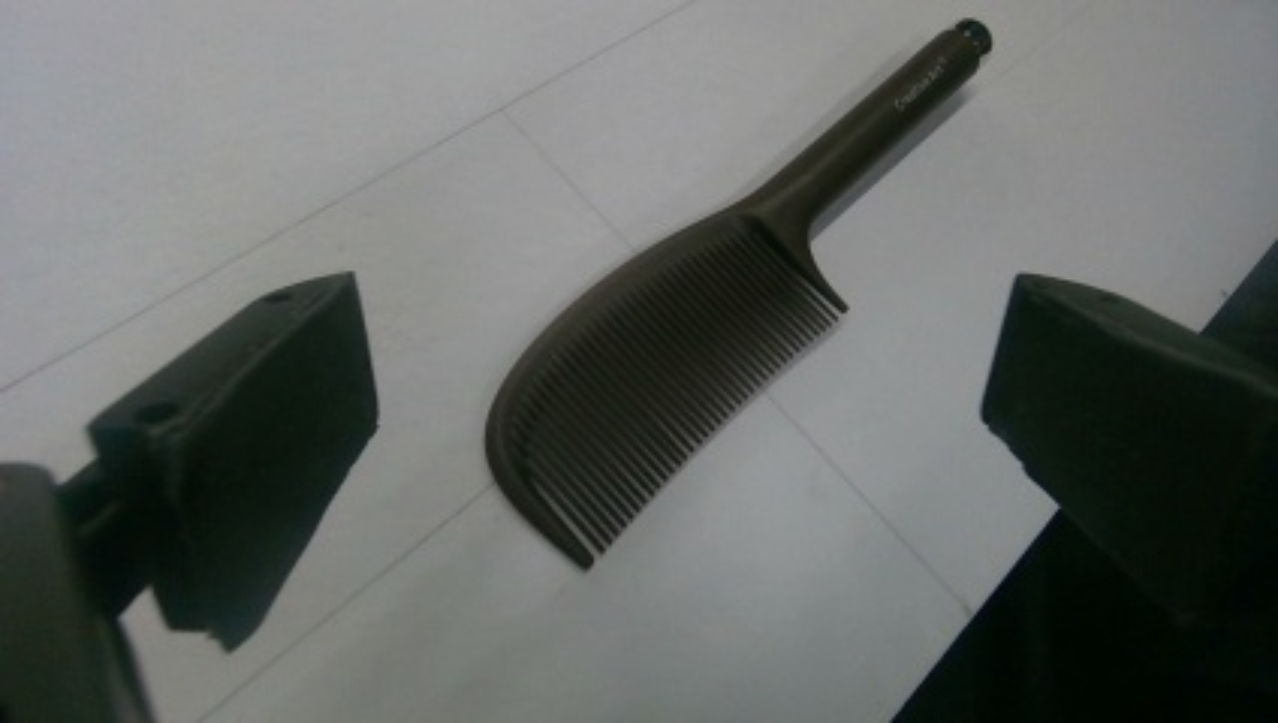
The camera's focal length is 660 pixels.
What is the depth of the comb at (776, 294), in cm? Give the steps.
Real span ≈ 4.7 cm
Opposite edges: (704, 221), (819, 337)
Span in the image = √((819 - 704)² + (337 - 221)²) = 163 px
Depth = focal length × real span / span in the image = 660 × 4.7 / 163 = 19.0 cm
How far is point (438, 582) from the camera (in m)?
0.157
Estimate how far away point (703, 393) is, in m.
0.181
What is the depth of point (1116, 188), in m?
0.231
